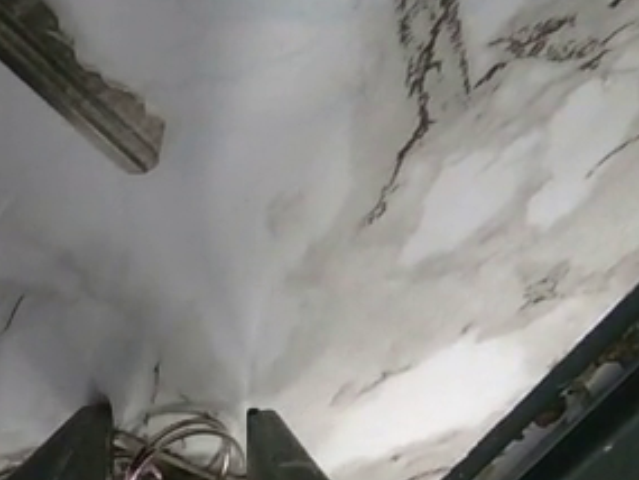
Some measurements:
Prompt: So how far away from us is the spot at (10, 265) in this picture?
Response: 11.7 centimeters

Prompt: How far does the camera sit from the spot at (252, 333)?
Response: 14.2 centimeters

Prompt: the spot at (223, 185) or the spot at (359, 333) nearer to camera
Response: the spot at (223, 185)

Prompt: Find the depth of the spot at (323, 1).
Response: 10.6 centimeters

Prompt: Which is closer to where the photo was taken from, the spot at (137, 348) or the spot at (70, 191)?
Response: the spot at (70, 191)

